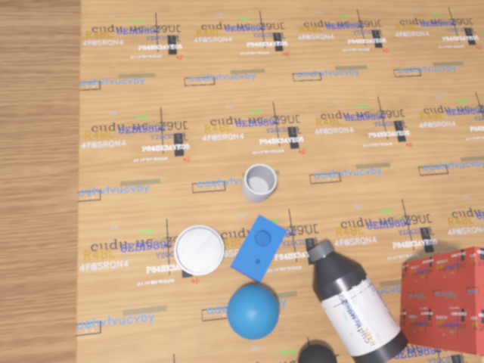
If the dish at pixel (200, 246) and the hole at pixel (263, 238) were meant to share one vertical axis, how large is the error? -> 7.6 centimeters.
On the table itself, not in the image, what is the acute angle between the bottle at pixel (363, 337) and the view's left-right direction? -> 61°.
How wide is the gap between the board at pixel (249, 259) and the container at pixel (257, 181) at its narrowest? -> 1.7 centimeters.
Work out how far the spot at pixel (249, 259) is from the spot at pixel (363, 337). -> 14.5 centimeters.
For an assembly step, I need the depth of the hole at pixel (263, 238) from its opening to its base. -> 0.9 centimeters.
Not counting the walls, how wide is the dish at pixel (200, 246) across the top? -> 5.4 centimeters.
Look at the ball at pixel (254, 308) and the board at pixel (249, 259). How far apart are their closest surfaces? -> 0.7 centimeters.
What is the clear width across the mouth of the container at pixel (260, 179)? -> 3.4 centimeters.
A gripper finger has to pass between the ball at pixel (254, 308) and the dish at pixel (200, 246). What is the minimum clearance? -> 3.7 centimeters.
